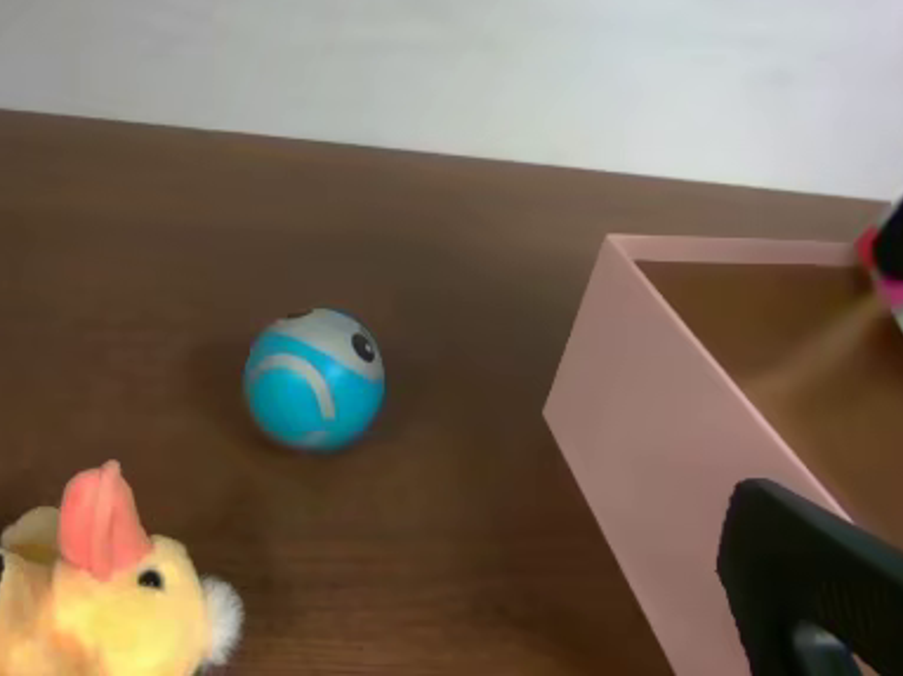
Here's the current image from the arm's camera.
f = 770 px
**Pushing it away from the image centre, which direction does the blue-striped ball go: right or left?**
left

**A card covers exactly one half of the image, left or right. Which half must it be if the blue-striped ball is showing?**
right

